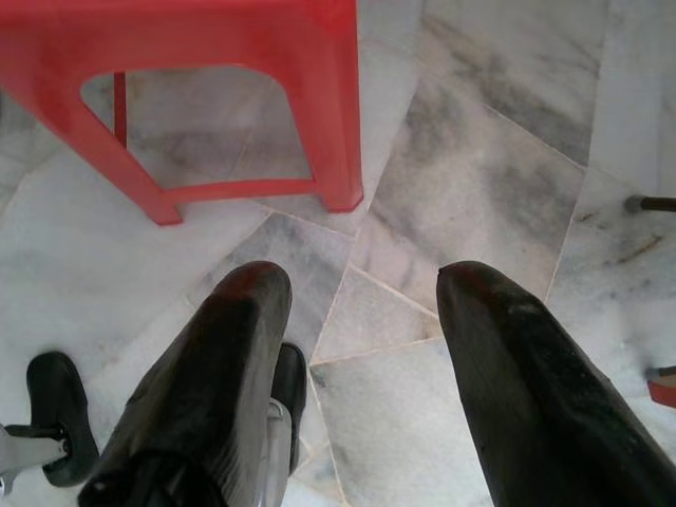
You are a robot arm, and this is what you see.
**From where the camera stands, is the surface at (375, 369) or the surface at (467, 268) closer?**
The surface at (467, 268).

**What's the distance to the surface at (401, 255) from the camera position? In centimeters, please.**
67.0 cm.

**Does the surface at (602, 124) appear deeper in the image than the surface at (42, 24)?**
Yes.

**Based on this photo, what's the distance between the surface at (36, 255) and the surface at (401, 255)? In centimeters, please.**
56.7 cm.

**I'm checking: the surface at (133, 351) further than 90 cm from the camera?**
No.

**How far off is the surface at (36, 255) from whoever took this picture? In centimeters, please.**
66.1 cm.

